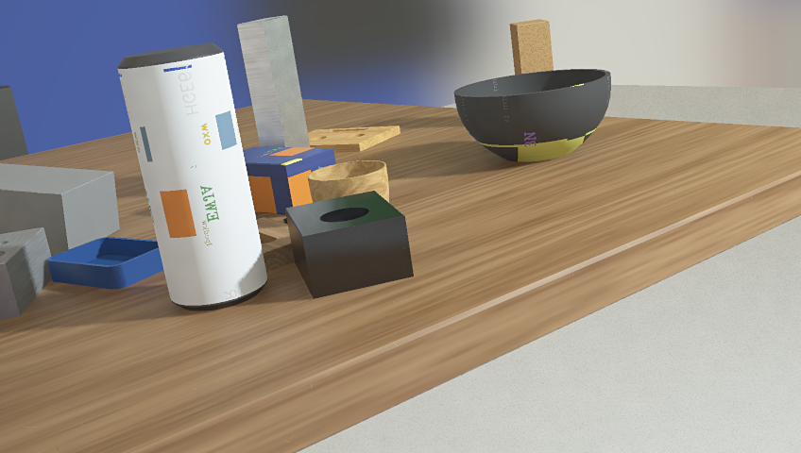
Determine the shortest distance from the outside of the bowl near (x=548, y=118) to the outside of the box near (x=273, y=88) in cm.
14 cm
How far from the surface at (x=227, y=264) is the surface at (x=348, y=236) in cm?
6 cm
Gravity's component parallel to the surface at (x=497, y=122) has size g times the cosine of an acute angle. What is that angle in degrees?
15 deg
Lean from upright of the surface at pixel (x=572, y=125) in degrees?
27 deg
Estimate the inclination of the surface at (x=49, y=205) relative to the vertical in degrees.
0 deg
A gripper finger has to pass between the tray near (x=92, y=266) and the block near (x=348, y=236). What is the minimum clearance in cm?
9 cm
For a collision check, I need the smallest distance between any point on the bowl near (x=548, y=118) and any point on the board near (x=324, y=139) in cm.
14 cm
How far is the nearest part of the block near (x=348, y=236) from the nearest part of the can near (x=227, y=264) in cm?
2 cm
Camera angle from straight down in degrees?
74 deg
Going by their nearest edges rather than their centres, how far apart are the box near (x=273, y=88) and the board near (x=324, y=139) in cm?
6 cm
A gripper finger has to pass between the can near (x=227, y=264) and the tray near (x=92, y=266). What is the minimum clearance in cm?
5 cm
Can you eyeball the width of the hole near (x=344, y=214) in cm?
3 cm
